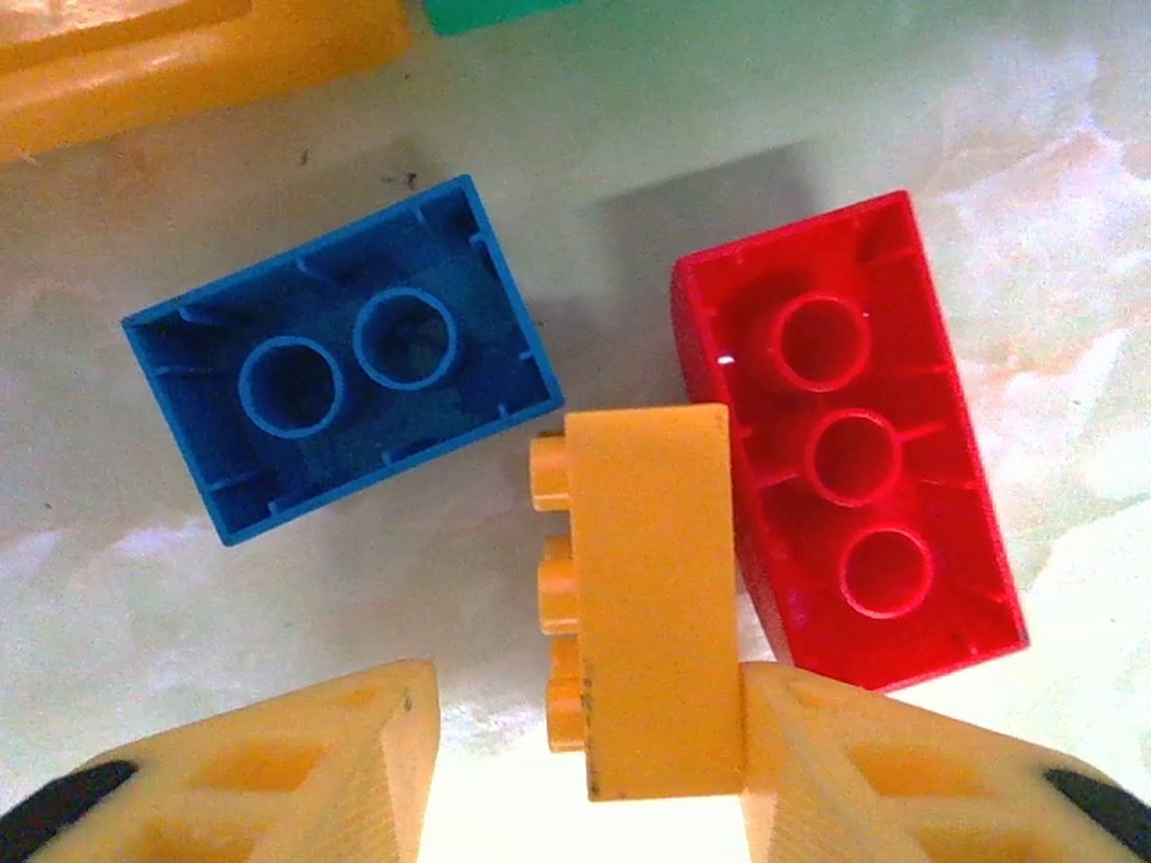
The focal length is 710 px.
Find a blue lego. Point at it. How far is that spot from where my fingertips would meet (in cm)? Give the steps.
Where the fingertips would meet: at (583, 652), depth: about 9.5 cm
Blue lego: at (373, 349), depth: about 9.5 cm
Forward = object depth - fingertip depth = 9.5 - 9.5 = 0.0 cm
Right of the fingertips: about -2.8 cm
Down from the fingertips: about -4.1 cm
Straight-line distance = sqrt(forward^2 + right^2 + down^2) = sqrt(0.0^2 + (-2.8)^2 + (-4.1)^2) = 5.0 cm
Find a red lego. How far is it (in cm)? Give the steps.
Location: (810, 322)
Edges: (780, 229), (905, 683)
Size in pixels = sqrt((905 - 780)^2 + (683 - 229)^2) = 471 px
Physical size: about 6.3 cm
Depth = focal length * physical size / size in pixels = 710 * 6.3 / 471 = 9.5 cm
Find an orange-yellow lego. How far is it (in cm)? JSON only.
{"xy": [94, 71], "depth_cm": 7.6}
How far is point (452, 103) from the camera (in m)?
0.110
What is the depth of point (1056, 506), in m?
0.118
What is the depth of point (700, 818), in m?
0.119
